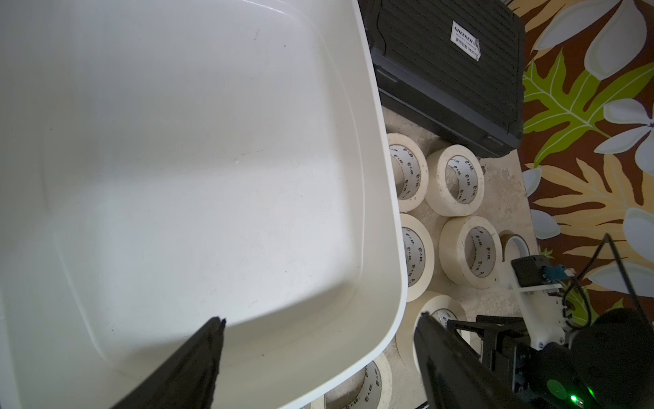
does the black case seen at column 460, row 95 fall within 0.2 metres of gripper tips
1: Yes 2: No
2
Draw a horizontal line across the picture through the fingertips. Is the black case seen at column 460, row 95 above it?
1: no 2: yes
2
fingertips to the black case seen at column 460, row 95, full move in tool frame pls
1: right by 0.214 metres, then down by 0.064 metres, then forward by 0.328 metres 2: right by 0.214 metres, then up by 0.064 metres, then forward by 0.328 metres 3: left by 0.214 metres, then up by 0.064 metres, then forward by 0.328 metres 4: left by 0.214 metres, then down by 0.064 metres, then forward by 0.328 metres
2
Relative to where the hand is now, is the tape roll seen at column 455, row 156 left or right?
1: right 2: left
1
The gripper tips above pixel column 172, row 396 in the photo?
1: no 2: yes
2
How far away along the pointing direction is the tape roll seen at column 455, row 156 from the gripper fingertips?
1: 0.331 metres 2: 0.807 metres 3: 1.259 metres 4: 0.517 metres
1
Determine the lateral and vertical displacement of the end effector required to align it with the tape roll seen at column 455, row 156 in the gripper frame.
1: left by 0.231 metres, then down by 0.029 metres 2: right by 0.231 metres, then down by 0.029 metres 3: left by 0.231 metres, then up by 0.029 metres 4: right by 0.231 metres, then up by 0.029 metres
2
